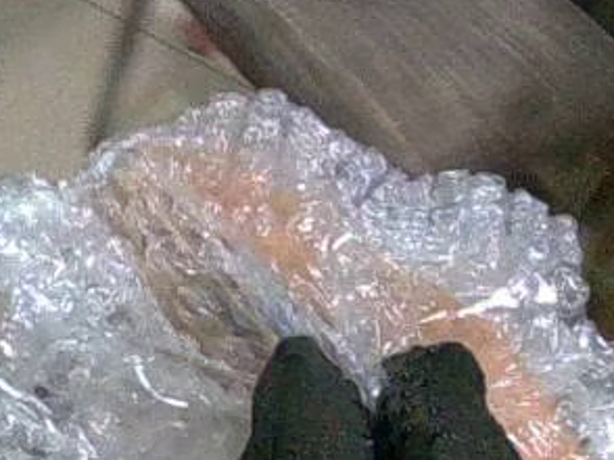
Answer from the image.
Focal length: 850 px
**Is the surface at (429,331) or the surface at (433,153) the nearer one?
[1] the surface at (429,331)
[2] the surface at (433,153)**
[1] the surface at (429,331)

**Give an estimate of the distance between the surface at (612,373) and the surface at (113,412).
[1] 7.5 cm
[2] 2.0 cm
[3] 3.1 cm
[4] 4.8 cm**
[1] 7.5 cm

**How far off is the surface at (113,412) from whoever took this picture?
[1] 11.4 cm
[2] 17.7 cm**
[1] 11.4 cm

